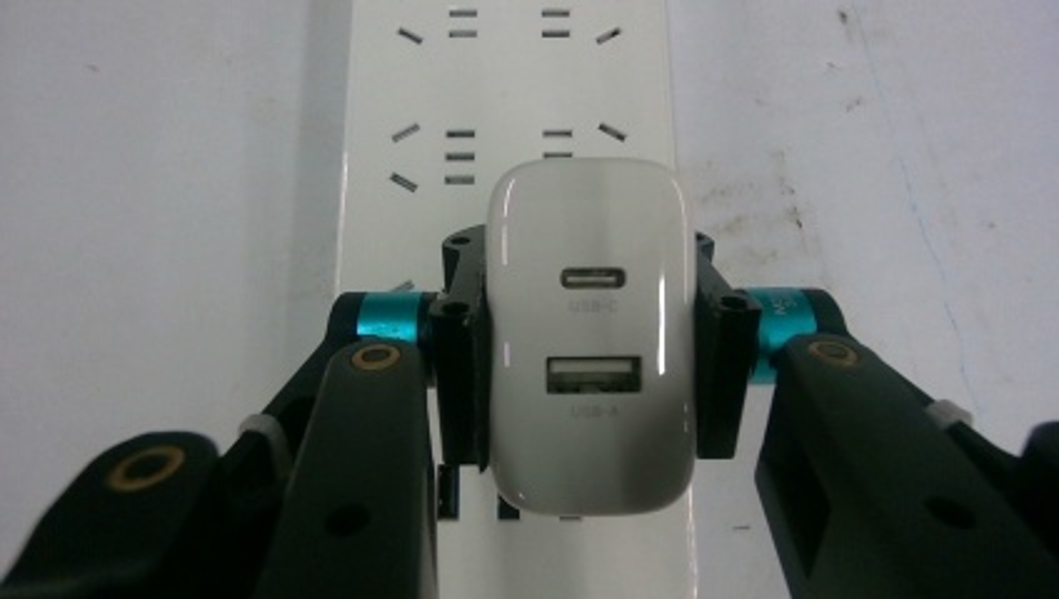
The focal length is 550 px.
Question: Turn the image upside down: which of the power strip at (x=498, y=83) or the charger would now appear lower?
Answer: The power strip

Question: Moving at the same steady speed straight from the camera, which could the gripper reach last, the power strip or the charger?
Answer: The power strip

